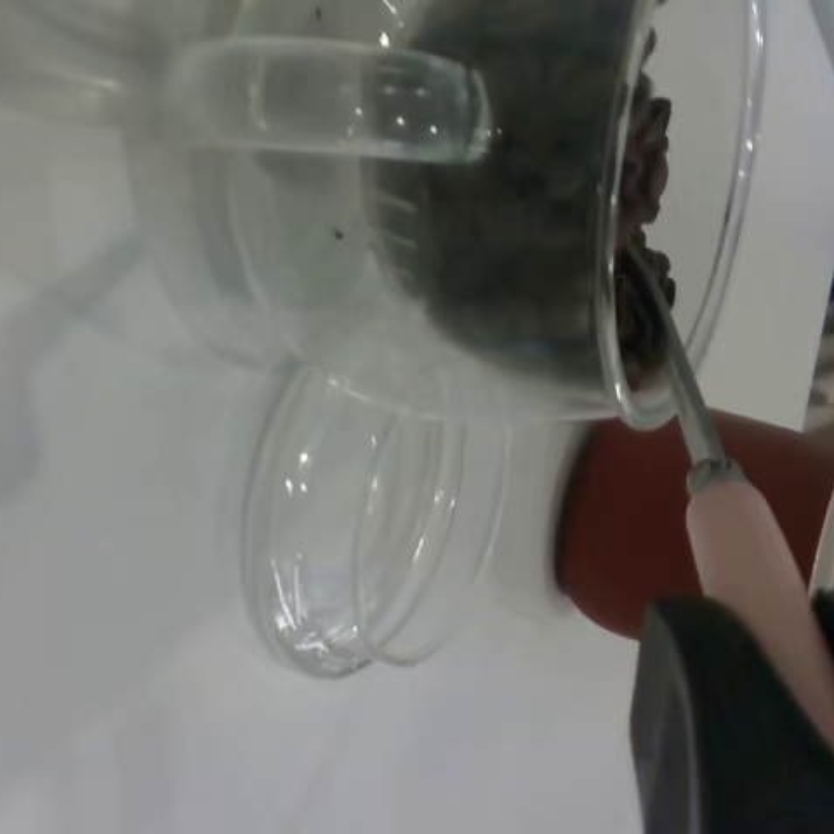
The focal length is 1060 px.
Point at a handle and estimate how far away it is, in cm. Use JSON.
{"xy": [51, 59], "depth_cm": 16.2}
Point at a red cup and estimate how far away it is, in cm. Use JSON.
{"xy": [622, 548], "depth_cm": 38.1}
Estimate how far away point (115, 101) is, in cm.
17.5
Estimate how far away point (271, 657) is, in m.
0.250
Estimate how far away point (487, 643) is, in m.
0.368
